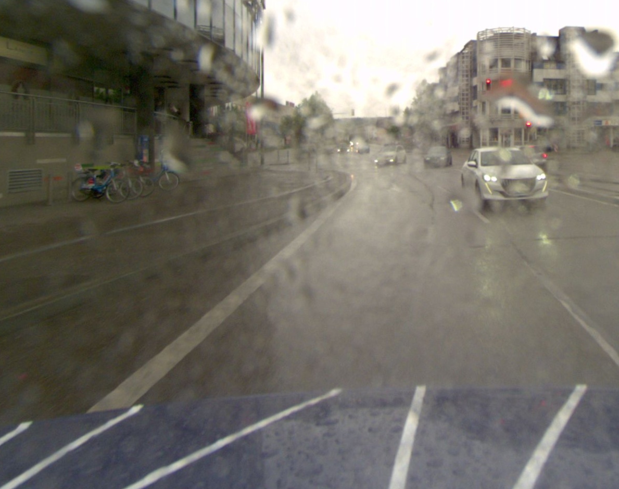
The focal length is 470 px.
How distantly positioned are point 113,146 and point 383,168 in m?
19.4

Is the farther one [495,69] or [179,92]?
[495,69]

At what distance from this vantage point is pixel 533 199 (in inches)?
454

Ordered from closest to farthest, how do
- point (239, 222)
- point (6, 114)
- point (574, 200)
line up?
point (239, 222), point (574, 200), point (6, 114)

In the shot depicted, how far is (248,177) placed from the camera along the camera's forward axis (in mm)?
24182

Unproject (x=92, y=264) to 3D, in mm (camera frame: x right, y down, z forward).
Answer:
(-2902, 196, 7828)

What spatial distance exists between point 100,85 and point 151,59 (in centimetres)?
337

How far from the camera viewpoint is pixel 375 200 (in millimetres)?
14746

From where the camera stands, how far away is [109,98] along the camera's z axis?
70.8 feet

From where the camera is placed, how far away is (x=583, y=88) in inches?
2313

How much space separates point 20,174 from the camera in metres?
14.1

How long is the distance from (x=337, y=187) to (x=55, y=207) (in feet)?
27.9

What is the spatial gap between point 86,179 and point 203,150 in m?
11.8

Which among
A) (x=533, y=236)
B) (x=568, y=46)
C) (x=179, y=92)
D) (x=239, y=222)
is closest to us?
(x=533, y=236)

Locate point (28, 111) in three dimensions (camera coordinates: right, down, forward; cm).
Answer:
(-702, -359, 1394)

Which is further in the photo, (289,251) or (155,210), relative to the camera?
(155,210)

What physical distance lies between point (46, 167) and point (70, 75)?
567cm

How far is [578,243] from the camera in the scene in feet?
23.2

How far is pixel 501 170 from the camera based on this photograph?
1213 cm

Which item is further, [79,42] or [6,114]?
[79,42]

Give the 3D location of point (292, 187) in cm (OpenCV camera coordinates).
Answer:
(-48, -225, 1937)

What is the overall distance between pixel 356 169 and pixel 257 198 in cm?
1885

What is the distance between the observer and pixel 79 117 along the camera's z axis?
15632 mm
